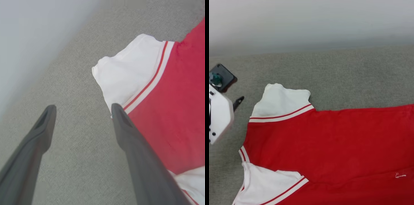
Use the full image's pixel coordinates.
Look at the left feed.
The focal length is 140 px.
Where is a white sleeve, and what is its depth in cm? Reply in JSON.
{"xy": [120, 74], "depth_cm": 26.7}
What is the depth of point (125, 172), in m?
0.22
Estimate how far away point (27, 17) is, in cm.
38.8
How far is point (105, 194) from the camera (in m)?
0.23
